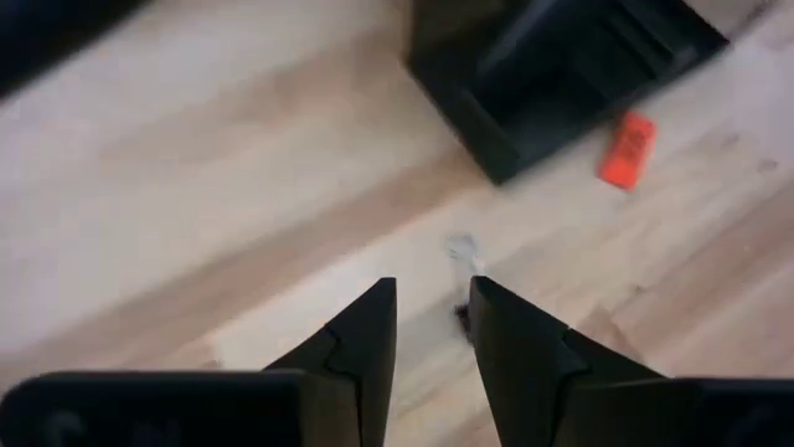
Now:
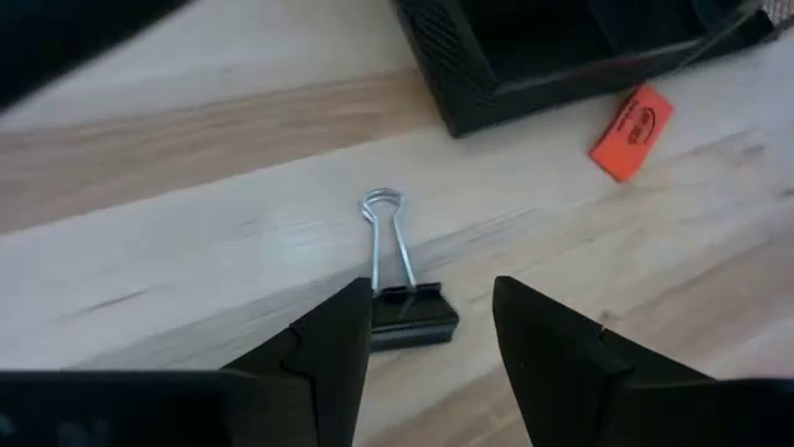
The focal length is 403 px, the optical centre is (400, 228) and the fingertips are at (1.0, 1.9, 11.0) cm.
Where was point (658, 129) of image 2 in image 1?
[647, 143]
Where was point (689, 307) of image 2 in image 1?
[703, 269]
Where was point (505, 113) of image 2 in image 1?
[529, 165]
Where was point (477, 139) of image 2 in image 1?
[513, 184]
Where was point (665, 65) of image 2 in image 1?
[639, 98]
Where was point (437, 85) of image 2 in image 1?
[477, 155]
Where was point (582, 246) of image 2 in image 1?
[606, 244]
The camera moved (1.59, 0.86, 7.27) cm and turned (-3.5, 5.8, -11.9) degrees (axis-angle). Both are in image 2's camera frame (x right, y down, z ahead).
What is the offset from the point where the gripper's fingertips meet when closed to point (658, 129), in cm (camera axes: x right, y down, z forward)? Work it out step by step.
In image 1: (647, 143)
Lens distortion: small
With the camera's turn undone = (647, 143) rotated by (3.5, -5.8, 11.9) degrees = (610, 169)
Disparity in x = 610 - 658 = -48 px
Pixels from centre = 610 - 400 = 210 px
Depth = (focal length * move right - pixels from centre * move ahead) / disparity = (403 * 1.59 - 210 * 7.27) / (-48) = (640.77 - 1526.7) / (-48) = -885.93 / (-48) = 18.5 cm
Right of the camera ≈ 12.0 cm
Down from the camera ≈ -4.6 cm
Offset = (right, down, depth) - fingertips = (12.0, -4.6, 18.5) - (1.0, 1.9, 11.0) = (11.0, -6.5, 7.5) cm
Is that point where the fingertips would close? no
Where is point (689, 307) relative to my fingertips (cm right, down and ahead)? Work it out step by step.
In image 1: (703, 269)
Lens distortion: small
With the camera's turn undone = (703, 269) rotated by (3.5, -5.8, 11.9) degrees = (630, 296)
Disparity in x = 630 - 689 = -59 px
Pixels from centre = 630 - 400 = 230 px
Depth = (focal length * move right - pixels from centre * move ahead) / disparity = (403 * 1.59 - 230 * 7.27) / (-59) = (640.77 - 1672.1) / (-59) = -1031.33 / (-59) = 17.5 cm
Right of the camera ≈ 12.7 cm
Down from the camera ≈ 3.5 cm
Offset = (right, down, depth) - fingertips = (12.7, 3.5, 17.5) - (1.0, 1.9, 11.0) = (11.7, 1.6, 6.5) cm
Is that point where the fingertips would close? no
